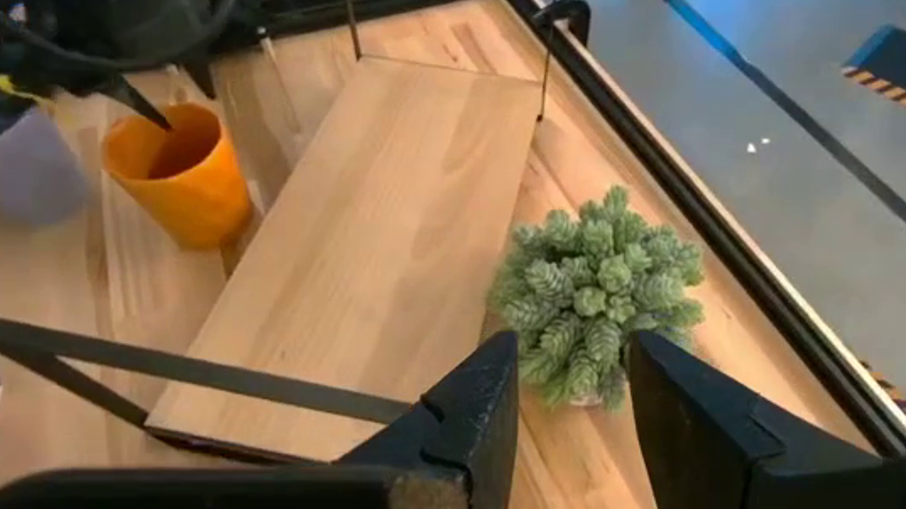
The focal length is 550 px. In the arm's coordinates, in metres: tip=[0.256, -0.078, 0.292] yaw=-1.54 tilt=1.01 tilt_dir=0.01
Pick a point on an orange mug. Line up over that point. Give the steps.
Orange mug: pixel (188, 181)
Spot straight below the gripper: below the picture
Gap right in the picture ≈ -0.260 m
Gap up in the picture ≈ 0.239 m
Picture right, in the arm's axes = (cos(yaw), sin(yaw)) = (cos(-1.54), sin(-1.54)) = (0.031, -1.000)
Picture up, in the arm's axes = (-sin(yaw), cos(yaw)) = (1.000, 0.031)
Move = gap right * picture right + gap up * picture up = -0.260 * (0.031, -1.000) + 0.239 * (1.000, 0.031) = (0.231, 0.267) m
Goal = tip + move = (0.256, -0.078) + (0.231, 0.267) = (0.487, 0.189) m
Length of the move = sqrt(0.231^2 + 0.267^2) = 0.353 m
Lined up before the move (within 0.02 m)? 0.353 >= 0.02, so no
